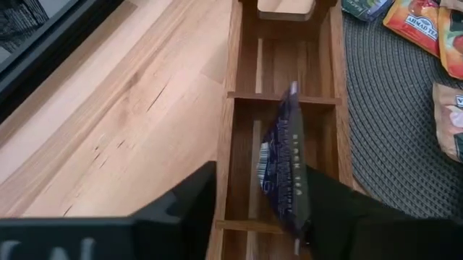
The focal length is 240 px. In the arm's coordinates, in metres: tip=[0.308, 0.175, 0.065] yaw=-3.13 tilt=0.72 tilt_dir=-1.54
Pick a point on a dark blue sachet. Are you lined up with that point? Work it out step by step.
Dark blue sachet: pixel (284, 165)
Where the gripper would land if lowered vertically: (248, 190)
Offset right in the picture ≈ 0.010 m
Offset up in the picture ≈ -0.001 m
Picture right, in the arm's axes = (cos(yaw), sin(yaw)) = (cos(-3.13), sin(-3.13)) = (-1.000, -0.012)
Picture up, in the arm's axes = (-sin(yaw), cos(yaw)) = (0.012, -1.000)
Move = offset right * picture right + offset up * picture up = 0.010 * (-1.000, -0.012) + (-0.001) * (0.012, -1.000) = (-0.010, 0.001) m
Target = tip + move = (0.308, 0.175) + (-0.010, 0.001) = (0.298, 0.176) m
Distance to move = sqrt((-0.010)^2 + 0.001^2) = 0.010 m
Lined up (within 0.02 m)? 0.010 < 0.02, so yes
